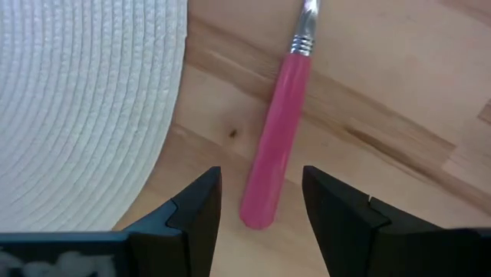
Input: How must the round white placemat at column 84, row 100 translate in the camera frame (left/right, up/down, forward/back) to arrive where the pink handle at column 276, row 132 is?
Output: Right 0.104 m, then down 0.017 m, then back 0.008 m
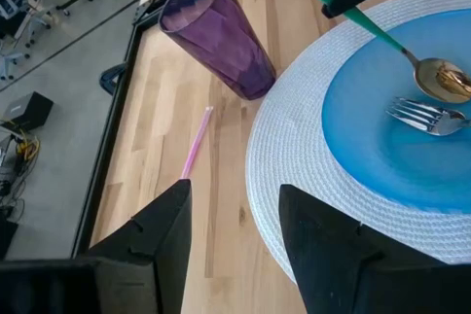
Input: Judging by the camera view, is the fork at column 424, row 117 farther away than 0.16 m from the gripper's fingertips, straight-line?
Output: Yes
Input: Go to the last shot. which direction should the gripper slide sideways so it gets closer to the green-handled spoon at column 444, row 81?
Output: Right
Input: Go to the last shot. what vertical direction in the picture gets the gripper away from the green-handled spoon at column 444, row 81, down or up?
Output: Down
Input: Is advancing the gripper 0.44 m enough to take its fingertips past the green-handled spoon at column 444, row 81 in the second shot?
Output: Yes
